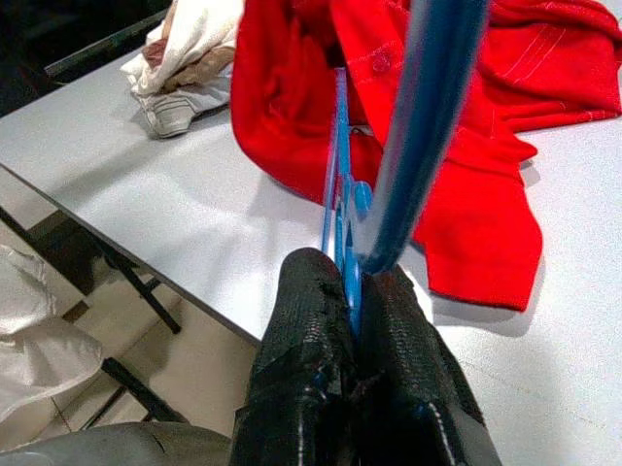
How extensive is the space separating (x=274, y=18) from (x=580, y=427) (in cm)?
26.9

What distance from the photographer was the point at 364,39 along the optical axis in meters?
0.228

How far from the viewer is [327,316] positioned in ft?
0.218

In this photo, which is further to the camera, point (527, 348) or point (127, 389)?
point (127, 389)

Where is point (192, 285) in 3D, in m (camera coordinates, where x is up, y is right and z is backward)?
(-0.038, -0.077, -0.260)

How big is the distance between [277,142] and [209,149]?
145 mm

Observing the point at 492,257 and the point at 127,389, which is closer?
the point at 492,257

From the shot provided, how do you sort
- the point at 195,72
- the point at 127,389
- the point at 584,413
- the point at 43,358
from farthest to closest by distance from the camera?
1. the point at 127,389
2. the point at 43,358
3. the point at 195,72
4. the point at 584,413

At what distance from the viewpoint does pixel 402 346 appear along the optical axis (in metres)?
0.062

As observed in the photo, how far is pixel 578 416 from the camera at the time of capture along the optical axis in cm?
14.7

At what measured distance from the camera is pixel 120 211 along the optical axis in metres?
0.359

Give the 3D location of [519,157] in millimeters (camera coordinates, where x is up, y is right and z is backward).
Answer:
(43, 128, -241)

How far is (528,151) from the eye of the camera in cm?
24.4

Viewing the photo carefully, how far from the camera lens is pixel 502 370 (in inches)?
6.53

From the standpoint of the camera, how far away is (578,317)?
17.3 centimetres

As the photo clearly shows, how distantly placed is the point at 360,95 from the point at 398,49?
0.032 metres

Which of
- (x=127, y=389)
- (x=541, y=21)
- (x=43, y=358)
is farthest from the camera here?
(x=127, y=389)

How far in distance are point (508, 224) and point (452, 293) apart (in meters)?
0.047

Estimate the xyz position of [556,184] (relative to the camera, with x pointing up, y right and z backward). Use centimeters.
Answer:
(2.5, 14.5, -23.3)

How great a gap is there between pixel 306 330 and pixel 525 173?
233 millimetres

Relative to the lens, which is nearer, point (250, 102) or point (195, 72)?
point (250, 102)

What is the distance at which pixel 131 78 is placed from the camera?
1.613 feet
